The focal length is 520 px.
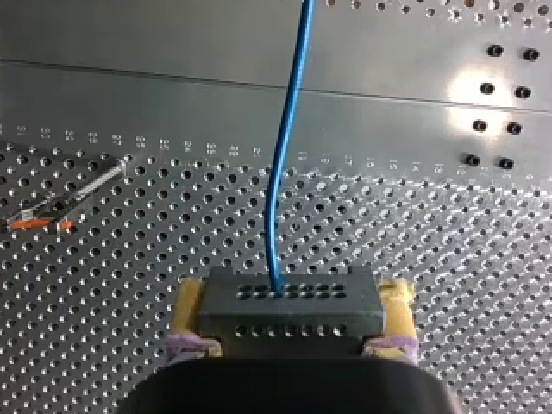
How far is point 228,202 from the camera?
0.47m

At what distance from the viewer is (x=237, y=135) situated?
448 mm

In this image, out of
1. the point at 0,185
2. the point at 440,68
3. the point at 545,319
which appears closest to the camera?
the point at 440,68

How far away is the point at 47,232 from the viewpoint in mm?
474

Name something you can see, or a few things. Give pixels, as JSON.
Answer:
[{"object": "blue cable", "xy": [282, 156]}, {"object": "dark grey connector", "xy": [290, 304]}]

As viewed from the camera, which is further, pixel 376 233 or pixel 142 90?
pixel 376 233

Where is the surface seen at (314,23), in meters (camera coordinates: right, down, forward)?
(0.031, -0.147, 0.421)

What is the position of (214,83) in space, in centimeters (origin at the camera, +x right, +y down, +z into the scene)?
(-5.1, -10.3, 43.8)

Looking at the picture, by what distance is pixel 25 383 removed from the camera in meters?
0.52

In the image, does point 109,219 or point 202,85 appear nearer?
point 202,85

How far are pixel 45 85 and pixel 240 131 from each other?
6.44 inches

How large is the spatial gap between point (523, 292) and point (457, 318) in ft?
0.21

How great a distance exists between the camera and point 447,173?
0.46m

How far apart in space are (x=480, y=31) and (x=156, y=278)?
0.35m

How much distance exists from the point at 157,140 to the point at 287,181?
11.7cm

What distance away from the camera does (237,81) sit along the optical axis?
0.43 meters

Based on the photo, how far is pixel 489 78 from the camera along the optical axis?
1.419 ft

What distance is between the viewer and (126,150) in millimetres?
452
